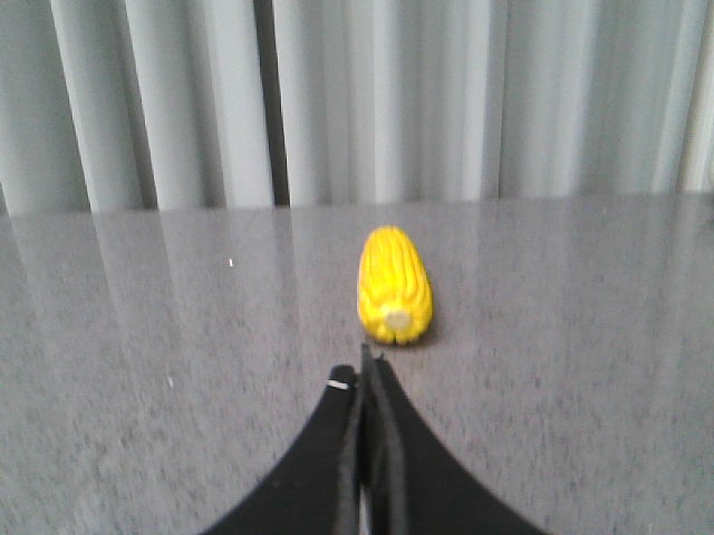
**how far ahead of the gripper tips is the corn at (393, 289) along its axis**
0.231 m

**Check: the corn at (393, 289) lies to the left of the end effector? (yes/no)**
No

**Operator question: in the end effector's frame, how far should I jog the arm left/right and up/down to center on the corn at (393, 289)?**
Right 0.021 m, down 0.076 m

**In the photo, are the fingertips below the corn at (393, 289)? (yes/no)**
Yes

